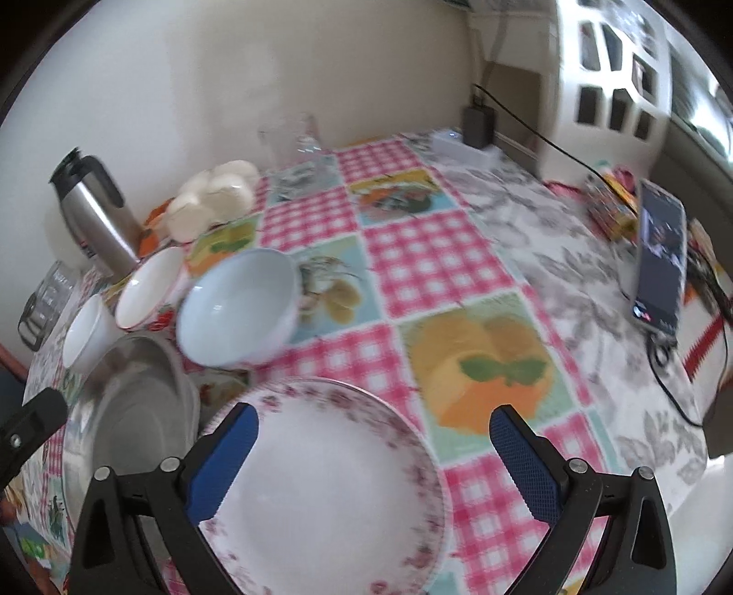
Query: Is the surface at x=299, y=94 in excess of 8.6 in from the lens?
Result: yes
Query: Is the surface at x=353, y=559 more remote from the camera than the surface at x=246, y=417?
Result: yes
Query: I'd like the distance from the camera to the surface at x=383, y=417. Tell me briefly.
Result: The camera is 6.6 in from the surface at x=383, y=417.
